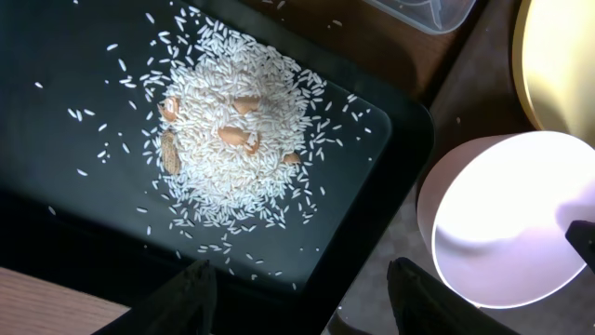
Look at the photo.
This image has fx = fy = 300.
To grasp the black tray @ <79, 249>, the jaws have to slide left.
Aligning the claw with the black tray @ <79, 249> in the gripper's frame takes 5.7 inches left and 2.4 inches down.
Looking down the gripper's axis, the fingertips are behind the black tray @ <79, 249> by 3.2 inches.
